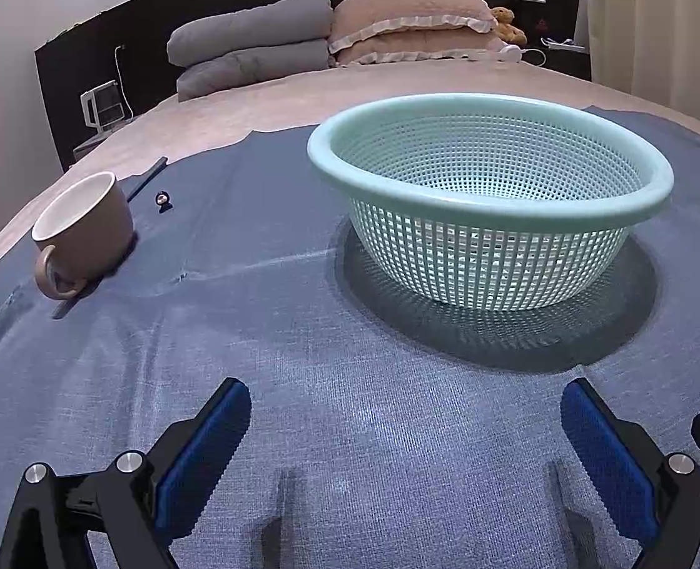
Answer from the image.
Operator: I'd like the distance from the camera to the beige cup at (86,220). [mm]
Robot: 258 mm
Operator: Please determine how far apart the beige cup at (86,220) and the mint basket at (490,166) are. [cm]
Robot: 32.5 cm
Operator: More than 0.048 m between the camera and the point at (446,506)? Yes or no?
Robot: yes
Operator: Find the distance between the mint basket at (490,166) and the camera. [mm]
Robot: 271 mm
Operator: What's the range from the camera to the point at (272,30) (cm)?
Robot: 115.6 cm
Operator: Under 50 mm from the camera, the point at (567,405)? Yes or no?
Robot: no
